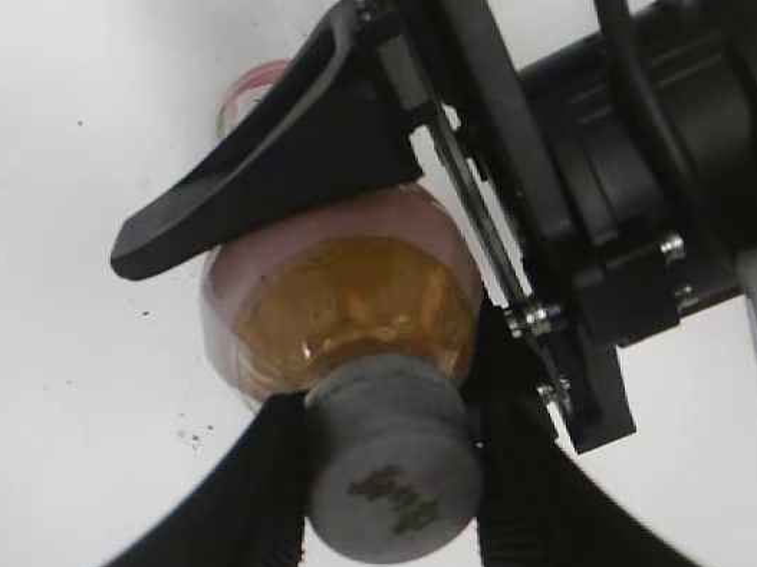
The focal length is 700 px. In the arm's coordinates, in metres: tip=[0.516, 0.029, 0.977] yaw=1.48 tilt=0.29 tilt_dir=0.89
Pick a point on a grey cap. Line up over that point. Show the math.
Grey cap: at (391, 470)
Where the gripper would land: (395, 453)
Gap right in the picture ≈ -0.005 m
Gap up in the picture ≈ 0.013 m (measured in the arm's xy plane; from this camera angle, the point appears below the landing spot)
Picture right, in the arm's axes = (cos(yaw), sin(yaw)) = (cos(1.48), sin(1.48)) = (0.091, 0.996)
Picture up, in the arm's axes = (-sin(yaw), cos(yaw)) = (-0.996, 0.091)
Move = gap right * picture right + gap up * picture up = -0.005 * (0.091, 0.996) + 0.013 * (-0.996, 0.091) = (-0.013, -0.004) m
Target = tip + move = (0.516, 0.029) + (-0.013, -0.004) = (0.503, 0.025) m
Length of the move = sqrt((-0.013)^2 + (-0.004)^2) = 0.014 m
Lined up before moving (within 0.02 m)? 0.014 < 0.02, so yes
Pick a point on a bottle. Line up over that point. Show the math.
Bottle: at (336, 297)
Where the gripper would land: (395, 453)
Gap right in the picture ≈ -0.006 m
Gap up in the picture ≈ 0.018 m
Picture right, in the arm's axes = (cos(yaw), sin(yaw)) = (cos(1.48), sin(1.48)) = (0.091, 0.996)
Picture up, in the arm's axes = (-sin(yaw), cos(yaw)) = (-0.996, 0.091)
Move = gap right * picture right + gap up * picture up = -0.006 * (0.091, 0.996) + 0.018 * (-0.996, 0.091) = (-0.018, -0.004) m
Target = tip + move = (0.516, 0.029) + (-0.018, -0.004) = (0.498, 0.025) m
Length of the move = sqrt((-0.018)^2 + (-0.004)^2) = 0.018 m
Lined up before moving (within 0.02 m)? 0.018 < 0.02, so yes
